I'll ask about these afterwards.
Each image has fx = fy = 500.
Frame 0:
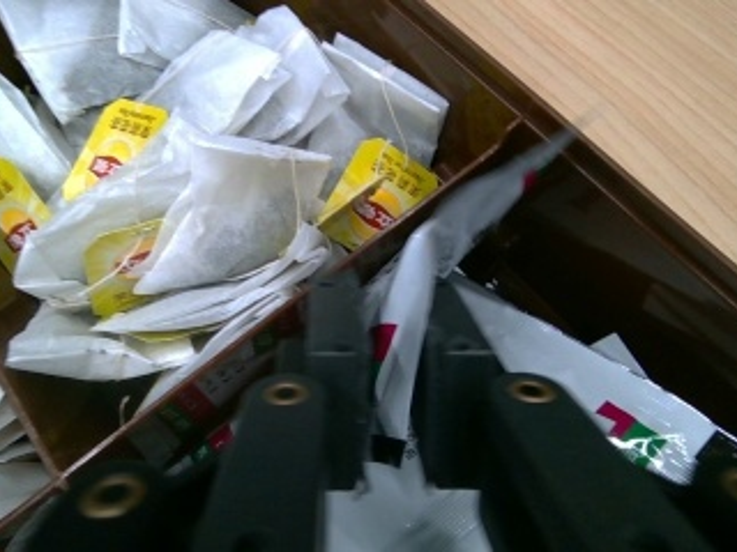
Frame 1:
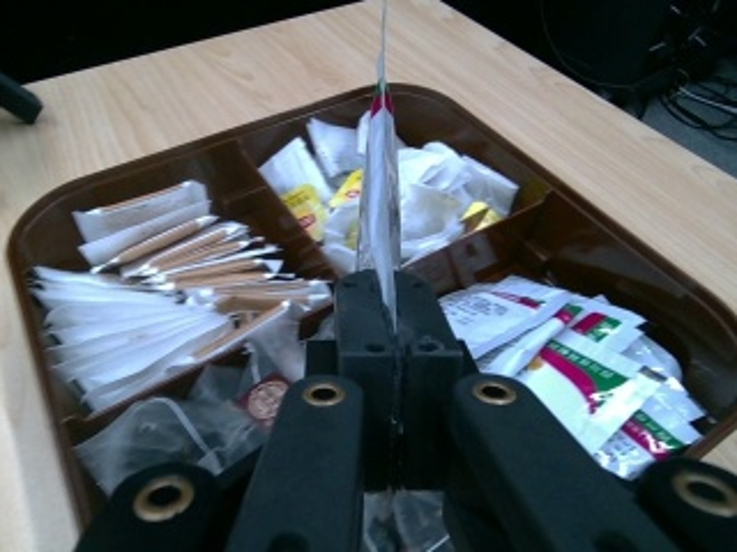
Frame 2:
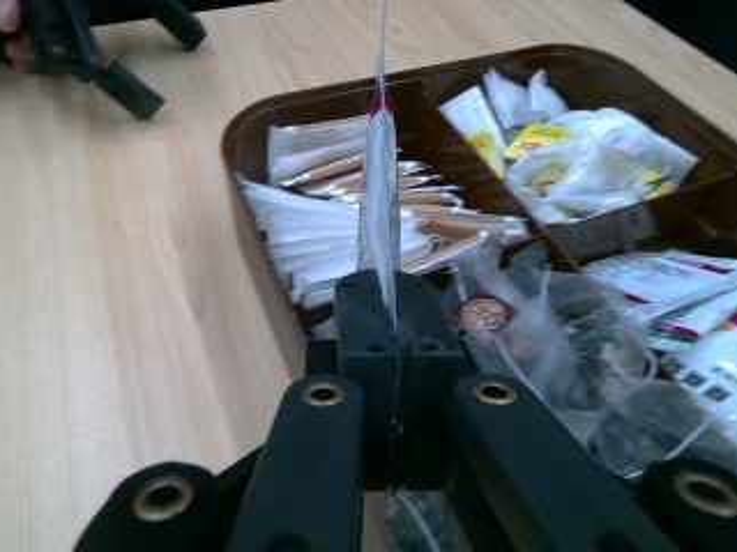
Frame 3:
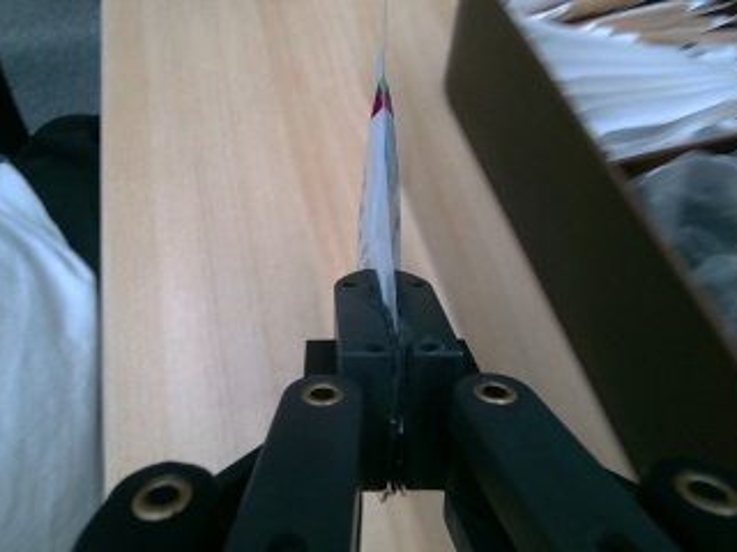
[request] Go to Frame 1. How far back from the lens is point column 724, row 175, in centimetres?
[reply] 38.1 cm
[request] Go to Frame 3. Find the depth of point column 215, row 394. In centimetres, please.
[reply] 16.6 cm
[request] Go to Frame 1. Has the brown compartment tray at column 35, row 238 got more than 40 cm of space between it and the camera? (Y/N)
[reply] N
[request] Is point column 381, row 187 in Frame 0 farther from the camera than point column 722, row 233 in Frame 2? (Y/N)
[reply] N
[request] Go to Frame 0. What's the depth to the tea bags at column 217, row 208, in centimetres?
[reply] 11.9 cm
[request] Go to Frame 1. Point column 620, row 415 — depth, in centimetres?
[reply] 19.5 cm
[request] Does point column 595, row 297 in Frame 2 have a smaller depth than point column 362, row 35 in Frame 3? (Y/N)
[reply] Y
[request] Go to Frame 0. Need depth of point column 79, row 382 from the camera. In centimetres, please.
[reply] 11.3 cm
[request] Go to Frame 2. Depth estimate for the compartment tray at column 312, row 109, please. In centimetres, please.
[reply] 27.2 cm
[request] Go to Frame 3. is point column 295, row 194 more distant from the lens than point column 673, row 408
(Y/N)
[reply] Y
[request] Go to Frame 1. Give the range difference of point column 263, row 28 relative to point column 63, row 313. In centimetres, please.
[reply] 28.0 cm
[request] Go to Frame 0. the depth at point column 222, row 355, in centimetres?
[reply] 10.2 cm
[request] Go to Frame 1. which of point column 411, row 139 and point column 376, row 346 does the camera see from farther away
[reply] Point column 411, row 139
